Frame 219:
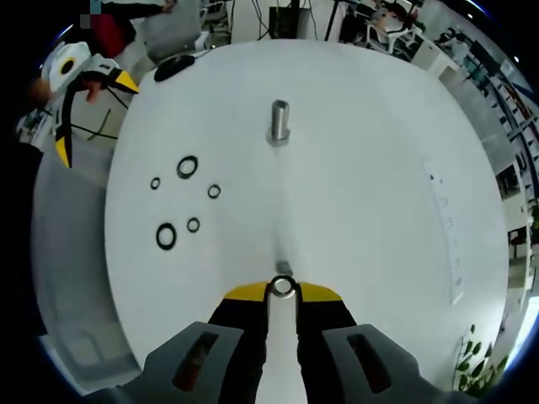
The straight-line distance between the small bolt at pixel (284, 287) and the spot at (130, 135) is 36.3 cm.
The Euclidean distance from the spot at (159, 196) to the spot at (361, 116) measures 34.2 cm.
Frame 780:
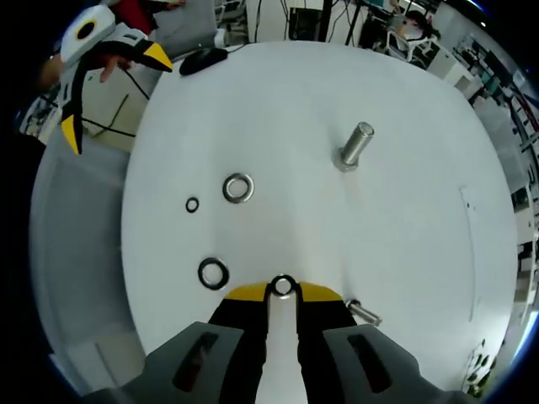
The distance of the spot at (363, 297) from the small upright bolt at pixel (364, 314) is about 3.7 cm.
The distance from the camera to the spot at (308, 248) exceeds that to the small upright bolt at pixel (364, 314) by 4.9 cm.
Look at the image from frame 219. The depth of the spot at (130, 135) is 23.6 cm.
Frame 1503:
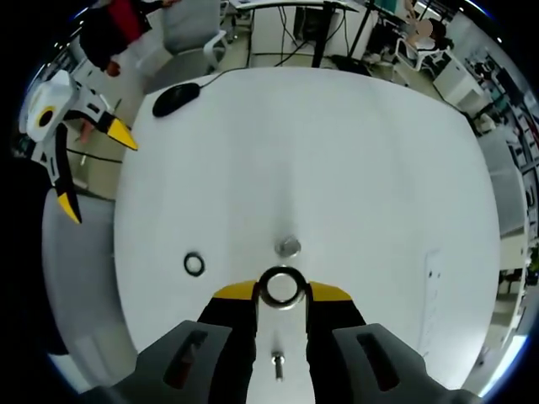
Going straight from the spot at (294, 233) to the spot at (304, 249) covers 2.4 cm.
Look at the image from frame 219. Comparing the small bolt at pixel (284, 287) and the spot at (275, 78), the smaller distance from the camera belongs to the small bolt at pixel (284, 287).
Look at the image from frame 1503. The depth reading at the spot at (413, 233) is 24.0 cm.
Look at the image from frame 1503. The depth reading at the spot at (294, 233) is 23.5 cm.
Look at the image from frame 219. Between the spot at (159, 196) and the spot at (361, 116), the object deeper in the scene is the spot at (361, 116).
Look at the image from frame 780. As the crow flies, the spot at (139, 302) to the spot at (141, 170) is 18.1 cm.
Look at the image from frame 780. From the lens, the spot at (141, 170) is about 20.0 cm away.
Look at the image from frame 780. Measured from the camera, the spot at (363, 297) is 15.9 cm away.
